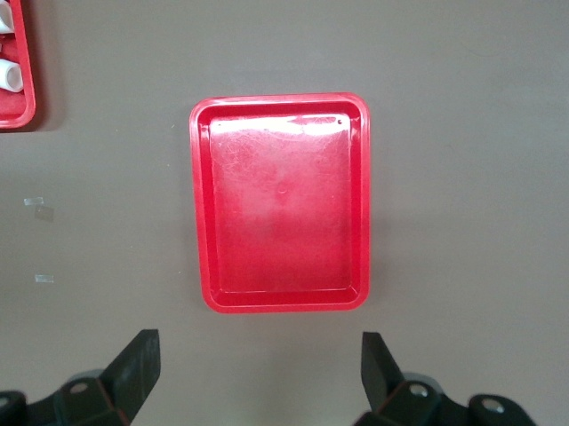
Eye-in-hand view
Would you mind estimating how wide the tray at [281, 161] is? -> approximately 10.3 inches
